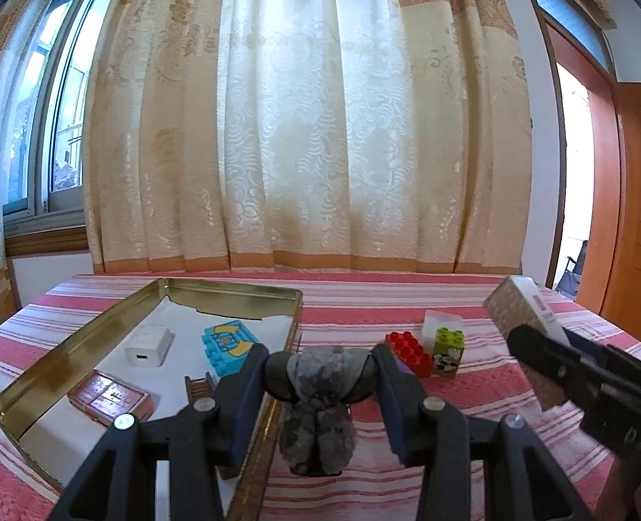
camera proximity the point at (339, 442) vs the point at (361, 72)	the point at (339, 442)
camera proximity the point at (429, 218) vs the point at (306, 123)	the point at (306, 123)
camera proximity the point at (100, 226) vs the point at (515, 213)	the point at (100, 226)
3D distance between the point at (515, 213) and the point at (100, 226)	99.9 centimeters
the point at (257, 92) range from camera	47.0 centimeters
